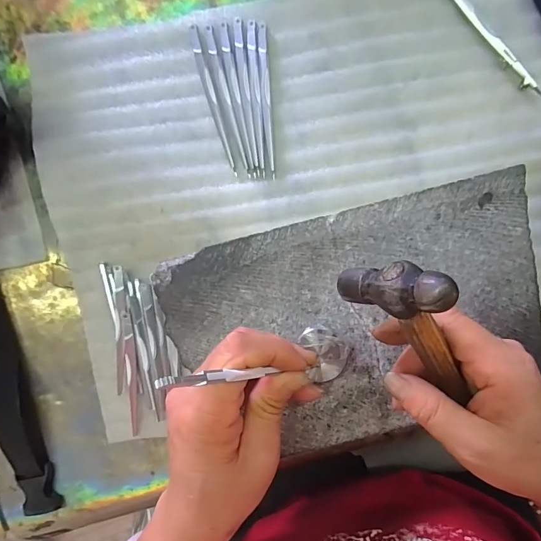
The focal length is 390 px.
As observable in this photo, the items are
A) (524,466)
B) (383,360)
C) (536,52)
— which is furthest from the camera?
(536,52)

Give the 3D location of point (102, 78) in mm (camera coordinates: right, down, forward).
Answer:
(-121, -139, 338)

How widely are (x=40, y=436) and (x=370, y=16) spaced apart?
0.418 metres

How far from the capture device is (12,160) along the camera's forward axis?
34.4 cm

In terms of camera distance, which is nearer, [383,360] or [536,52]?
[383,360]

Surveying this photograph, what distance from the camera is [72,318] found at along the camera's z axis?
338 millimetres

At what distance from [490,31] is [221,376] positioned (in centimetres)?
31.2

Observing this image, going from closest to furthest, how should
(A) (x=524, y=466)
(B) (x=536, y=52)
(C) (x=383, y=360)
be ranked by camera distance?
(A) (x=524, y=466) → (C) (x=383, y=360) → (B) (x=536, y=52)

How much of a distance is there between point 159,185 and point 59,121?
0.279ft

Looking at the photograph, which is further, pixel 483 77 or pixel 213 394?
pixel 483 77

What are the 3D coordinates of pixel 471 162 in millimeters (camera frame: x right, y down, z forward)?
(157, -82, 295)

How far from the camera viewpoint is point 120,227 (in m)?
0.326

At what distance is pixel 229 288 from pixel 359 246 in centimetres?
8.9

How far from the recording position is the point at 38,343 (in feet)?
1.121

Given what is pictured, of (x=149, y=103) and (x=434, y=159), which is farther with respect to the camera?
(x=149, y=103)

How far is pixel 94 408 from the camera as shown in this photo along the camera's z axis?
0.332m

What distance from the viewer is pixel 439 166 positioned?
29.9 cm

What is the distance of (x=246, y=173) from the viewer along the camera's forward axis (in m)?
0.317

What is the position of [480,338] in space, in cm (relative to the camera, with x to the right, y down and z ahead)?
(10.5, 3.4, 17.6)

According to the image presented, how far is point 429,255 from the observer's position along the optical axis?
243mm

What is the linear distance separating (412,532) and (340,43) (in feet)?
1.144

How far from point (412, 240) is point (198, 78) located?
0.204 meters

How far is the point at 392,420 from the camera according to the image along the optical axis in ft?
0.800
